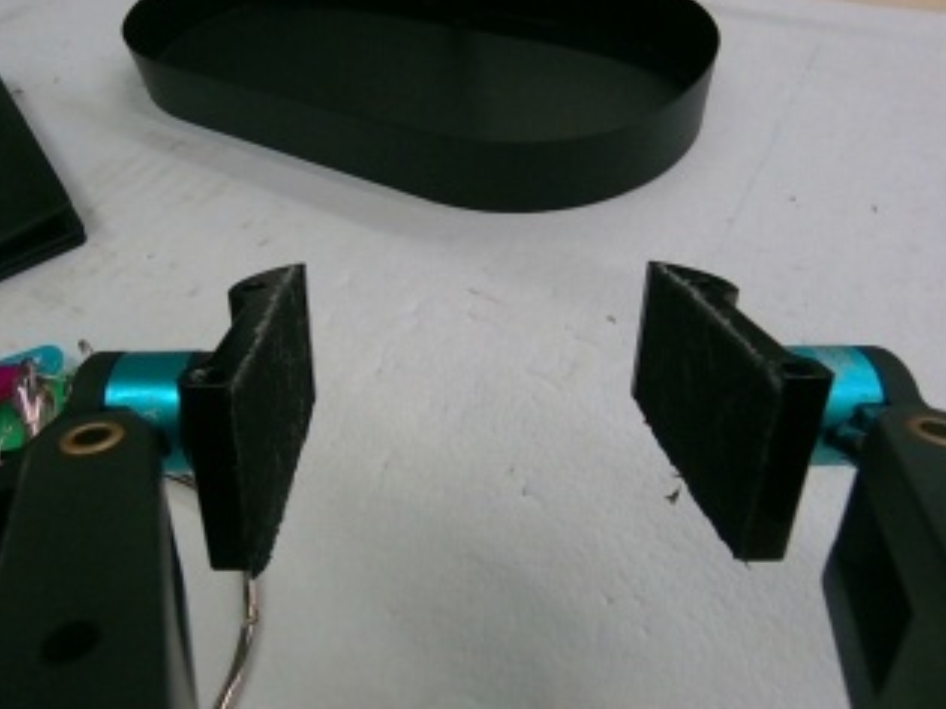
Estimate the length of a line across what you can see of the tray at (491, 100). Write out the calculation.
Real size ≈ 24.3 cm
Edges: (154, 99), (704, 99)
Apparent size = 704 − 154 = 550 px
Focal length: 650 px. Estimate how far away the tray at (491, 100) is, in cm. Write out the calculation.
Distance = focal length × real size / apparent size = 650 × 24.3 / 550 = 28.7 cm
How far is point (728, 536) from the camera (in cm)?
8.7
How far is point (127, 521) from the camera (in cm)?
6.0
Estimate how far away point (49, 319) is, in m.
0.228
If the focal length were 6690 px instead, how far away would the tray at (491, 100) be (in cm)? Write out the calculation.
Distance = focal length × real size / apparent size = 6690 × 24.3 / 550 = 295.6 cm
